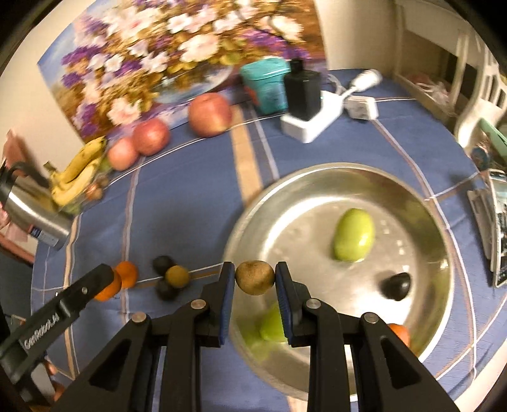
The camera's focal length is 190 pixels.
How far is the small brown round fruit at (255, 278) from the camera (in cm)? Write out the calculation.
Real span ≈ 2.3 cm
Endpoints: (255, 260), (255, 295)
Apparent span = 295 − 260 = 35 px
Distance = focal length × real span / apparent span = 190 × 2.3 / 35 = 12.5 cm
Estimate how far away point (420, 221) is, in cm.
15.2
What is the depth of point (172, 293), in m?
0.193
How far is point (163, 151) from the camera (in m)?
0.331
